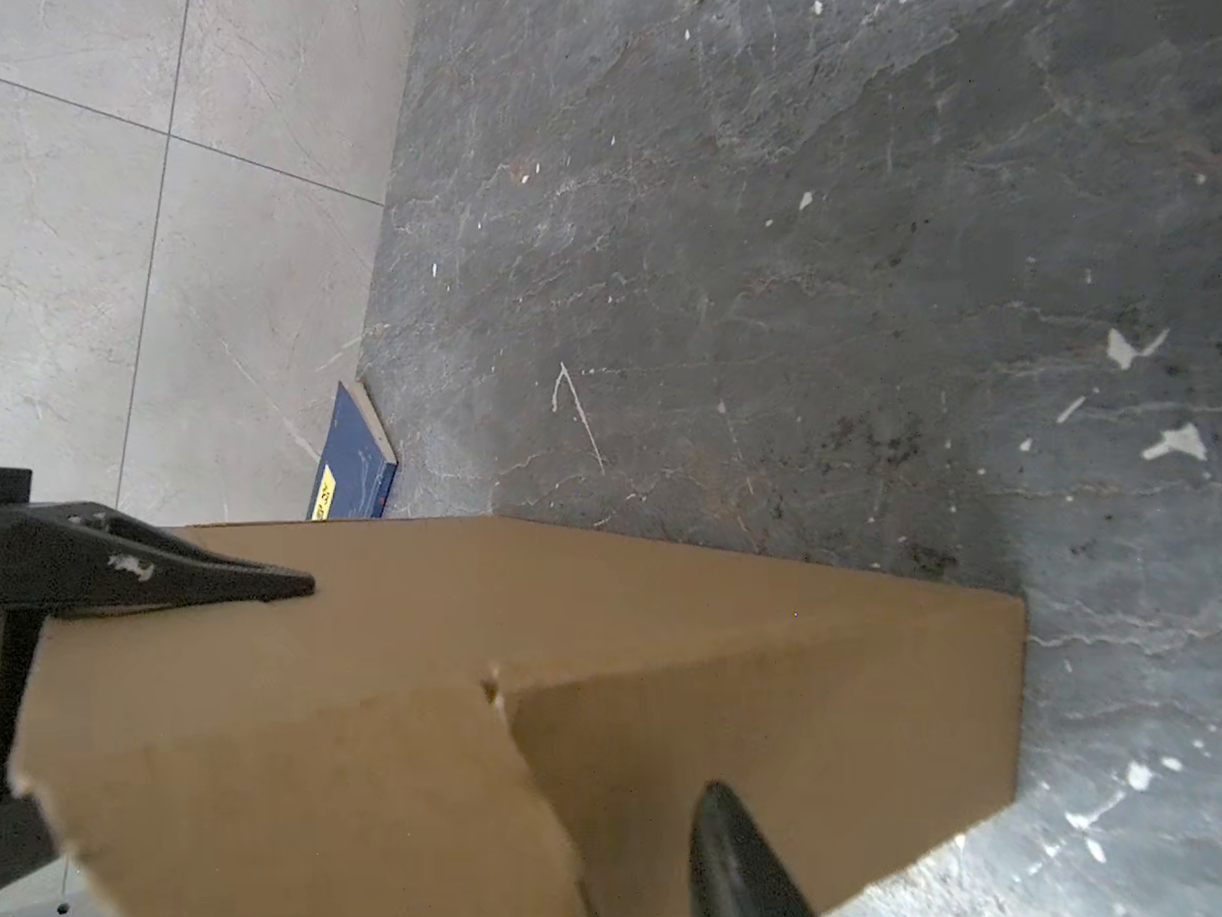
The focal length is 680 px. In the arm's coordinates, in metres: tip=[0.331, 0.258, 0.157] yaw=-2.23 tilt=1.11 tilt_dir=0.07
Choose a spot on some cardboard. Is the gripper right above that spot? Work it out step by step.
Cardboard: at (367, 790)
Going straight down, the gripper lands at: (618, 799)
Offset right in the image ≈ 0.004 m
Offset up in the image ≈ 0.007 m
Image right, in the arm's axes = (cos(yaw), sin(yaw)) = (cos(-2.23), sin(-2.23)) = (-0.612, -0.790)
Image up, in the arm's axes = (-sin(yaw), cos(yaw)) = (0.790, -0.612)
Move = offset right · image right + offset up · image up = 0.004 · (-0.612, -0.790) + 0.007 · (0.790, -0.612) = (0.003, -0.007) m
Target = tip + move = (0.331, 0.258) + (0.003, -0.007) = (0.334, 0.251) m
Length of the move = √(0.003² + (-0.007)²) = 0.008 m
Lined up (within 0.02 m)? 0.008 < 0.02, so yes
